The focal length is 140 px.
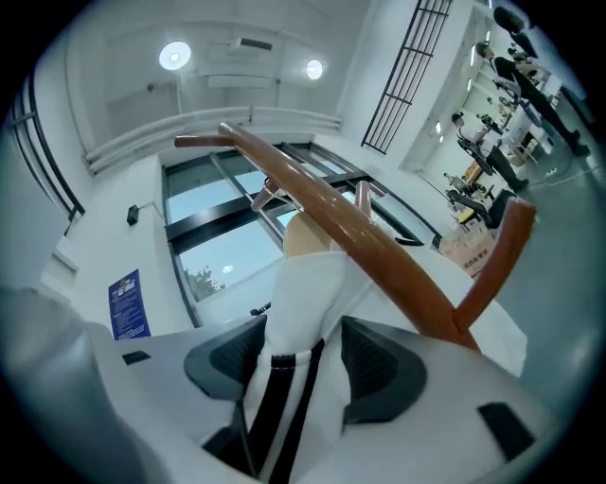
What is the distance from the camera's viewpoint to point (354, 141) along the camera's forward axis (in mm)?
3525

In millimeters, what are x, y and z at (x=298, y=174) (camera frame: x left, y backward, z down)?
(4, -129, -68)

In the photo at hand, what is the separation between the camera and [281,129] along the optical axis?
273.0 centimetres

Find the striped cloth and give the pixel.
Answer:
[311,283]

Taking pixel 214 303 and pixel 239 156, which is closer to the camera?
pixel 214 303

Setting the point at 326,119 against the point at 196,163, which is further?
the point at 326,119

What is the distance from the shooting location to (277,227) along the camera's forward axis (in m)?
1.338

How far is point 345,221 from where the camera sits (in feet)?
0.364

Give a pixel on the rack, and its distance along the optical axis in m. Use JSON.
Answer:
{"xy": [379, 261], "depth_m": 0.106}

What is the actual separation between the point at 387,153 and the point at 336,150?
1399 millimetres

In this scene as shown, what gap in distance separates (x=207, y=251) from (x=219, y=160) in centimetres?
176.5

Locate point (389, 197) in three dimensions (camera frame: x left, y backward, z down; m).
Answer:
(-1.703, -2.504, -0.955)

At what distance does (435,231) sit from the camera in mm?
2140

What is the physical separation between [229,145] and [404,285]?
0.268 metres

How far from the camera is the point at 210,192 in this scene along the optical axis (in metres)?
1.660

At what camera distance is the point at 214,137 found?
0.158 metres

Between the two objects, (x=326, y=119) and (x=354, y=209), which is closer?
(x=354, y=209)

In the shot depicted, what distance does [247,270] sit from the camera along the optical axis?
1.151 meters

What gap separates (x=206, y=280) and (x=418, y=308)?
1.285 m
